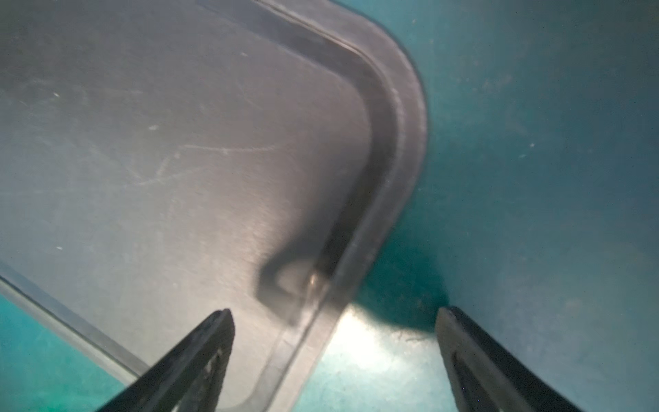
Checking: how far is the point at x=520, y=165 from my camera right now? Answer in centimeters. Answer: Around 8.2 cm.
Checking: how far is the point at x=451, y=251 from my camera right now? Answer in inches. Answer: Around 3.5 in.
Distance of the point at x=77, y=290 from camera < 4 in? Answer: No.
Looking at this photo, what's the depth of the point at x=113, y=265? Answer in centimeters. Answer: Around 12.0 cm.
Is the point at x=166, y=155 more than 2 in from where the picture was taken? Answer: Yes.
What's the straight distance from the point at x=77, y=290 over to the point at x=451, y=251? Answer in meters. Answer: Around 0.193 m.
